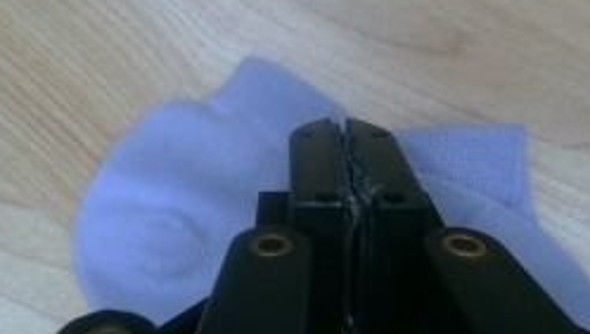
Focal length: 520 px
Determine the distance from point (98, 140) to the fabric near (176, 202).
about 3.3 centimetres
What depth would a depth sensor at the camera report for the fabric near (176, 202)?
about 10.4 centimetres
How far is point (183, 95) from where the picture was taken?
about 12.7 centimetres
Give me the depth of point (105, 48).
about 13.0 centimetres
